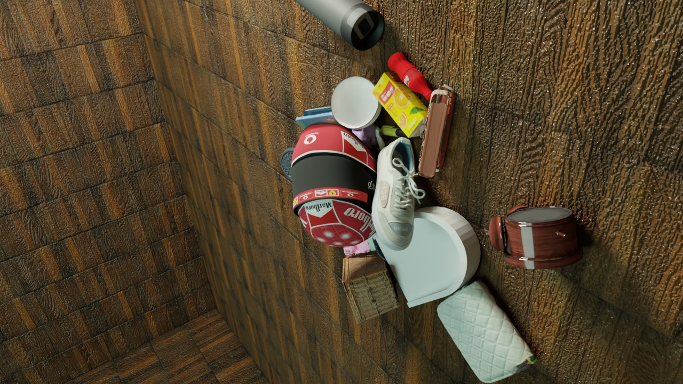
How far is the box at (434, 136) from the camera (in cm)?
94.7
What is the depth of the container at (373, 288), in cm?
123.4
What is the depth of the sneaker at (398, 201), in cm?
100.8
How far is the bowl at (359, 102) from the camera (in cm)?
108.4
